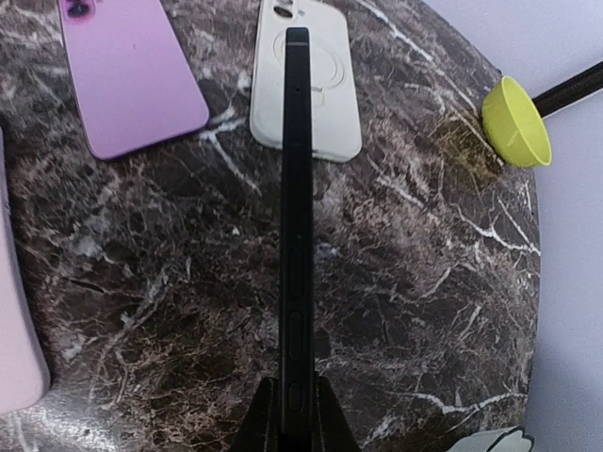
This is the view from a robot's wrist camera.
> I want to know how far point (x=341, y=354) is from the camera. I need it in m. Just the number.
0.178
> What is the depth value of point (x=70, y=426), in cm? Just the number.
10.8
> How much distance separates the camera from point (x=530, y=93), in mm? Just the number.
456
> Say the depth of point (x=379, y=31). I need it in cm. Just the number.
27.8
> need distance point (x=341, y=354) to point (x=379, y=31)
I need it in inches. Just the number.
11.6
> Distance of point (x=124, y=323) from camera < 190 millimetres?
Yes
